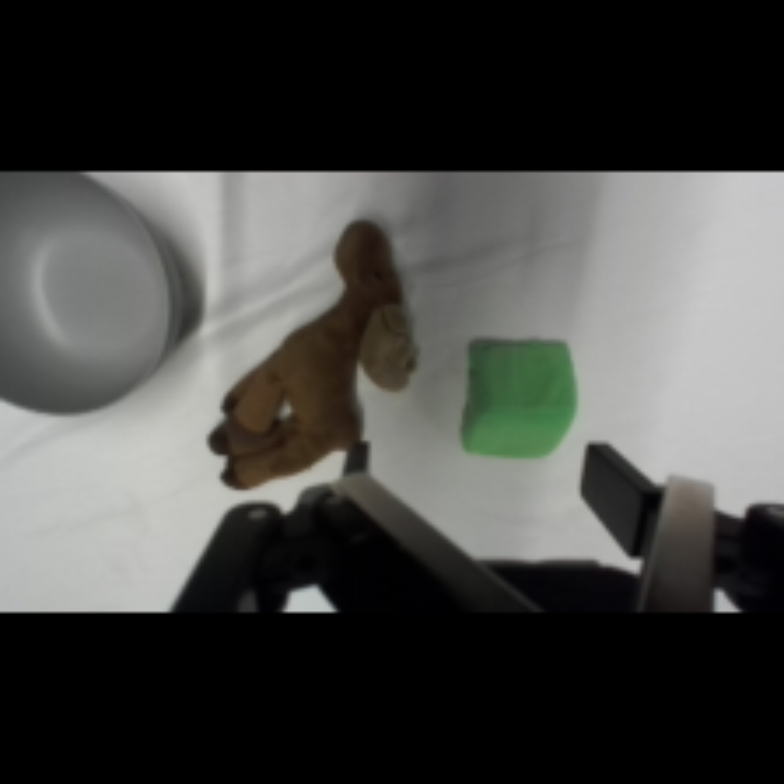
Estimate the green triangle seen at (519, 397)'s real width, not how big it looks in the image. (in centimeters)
Around 8.0 cm across.
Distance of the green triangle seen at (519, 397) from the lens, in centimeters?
About 31.8 cm from the camera.
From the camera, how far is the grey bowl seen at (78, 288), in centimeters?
34.0 cm from the camera.
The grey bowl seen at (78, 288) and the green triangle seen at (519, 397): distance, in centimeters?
It's about 35.9 cm.
